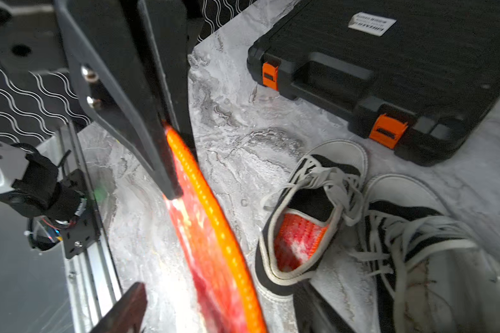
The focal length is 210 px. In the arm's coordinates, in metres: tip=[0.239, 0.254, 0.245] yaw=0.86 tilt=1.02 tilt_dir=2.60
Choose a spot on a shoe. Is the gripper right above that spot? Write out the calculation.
Shoe: pixel (321, 197)
Spot straight below the gripper: (268, 304)
Error right in the image ≈ 0.084 m
Error up in the image ≈ 0.115 m
Image right, in the arm's axes = (cos(yaw), sin(yaw)) = (cos(0.86), sin(0.86)) = (0.652, 0.758)
Image up, in the arm's axes = (-sin(yaw), cos(yaw)) = (-0.758, 0.652)
Move = error right × image right + error up × image up = 0.084 × (0.652, 0.758) + 0.115 × (-0.758, 0.652) = (-0.032, 0.139) m
New position = tip + move = (0.239, 0.254) + (-0.032, 0.139) = (0.207, 0.393) m
Length of the move = √((-0.032)² + 0.139²) = 0.143 m
Lined up (within 0.02 m)? 0.143 ≥ 0.02, so no
